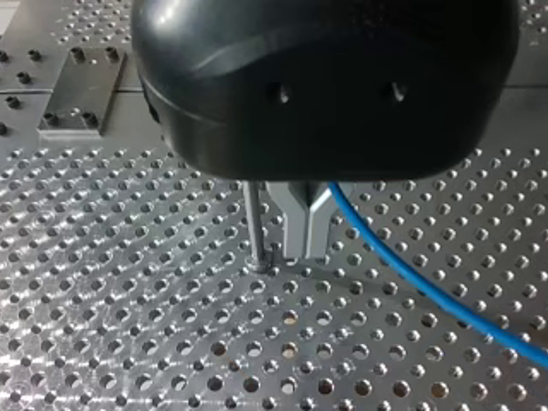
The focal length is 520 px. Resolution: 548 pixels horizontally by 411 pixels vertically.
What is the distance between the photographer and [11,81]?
17.58 inches

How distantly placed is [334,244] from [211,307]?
89 millimetres

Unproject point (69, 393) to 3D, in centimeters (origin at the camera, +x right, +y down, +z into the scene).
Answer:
(-11.4, 10.4, 28.5)

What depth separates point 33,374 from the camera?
29.2 cm

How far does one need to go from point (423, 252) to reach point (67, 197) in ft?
0.807

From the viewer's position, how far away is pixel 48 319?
1.023 ft

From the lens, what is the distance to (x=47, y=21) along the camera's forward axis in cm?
49.6

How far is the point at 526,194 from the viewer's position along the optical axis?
1.152 feet

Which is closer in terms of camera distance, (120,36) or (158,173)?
(158,173)

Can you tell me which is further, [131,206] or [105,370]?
[131,206]

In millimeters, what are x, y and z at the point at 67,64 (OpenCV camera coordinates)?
(-177, -121, 449)

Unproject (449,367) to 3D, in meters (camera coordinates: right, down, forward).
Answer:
(0.096, 0.089, 0.285)

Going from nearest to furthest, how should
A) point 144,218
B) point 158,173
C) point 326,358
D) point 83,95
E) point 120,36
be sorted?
1. point 326,358
2. point 144,218
3. point 158,173
4. point 83,95
5. point 120,36

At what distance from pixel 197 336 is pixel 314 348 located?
2.68 inches

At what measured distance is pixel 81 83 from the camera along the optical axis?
1.424ft

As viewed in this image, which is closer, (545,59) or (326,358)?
(326,358)

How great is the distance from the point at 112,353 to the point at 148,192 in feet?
0.386

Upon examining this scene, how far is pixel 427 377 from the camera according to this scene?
28.1cm

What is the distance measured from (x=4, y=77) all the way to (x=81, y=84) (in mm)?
75

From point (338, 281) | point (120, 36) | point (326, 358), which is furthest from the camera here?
point (120, 36)

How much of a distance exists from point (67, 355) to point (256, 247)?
12.6 cm

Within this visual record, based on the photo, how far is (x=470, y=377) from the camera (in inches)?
11.05

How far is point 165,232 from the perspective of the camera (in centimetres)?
34.7
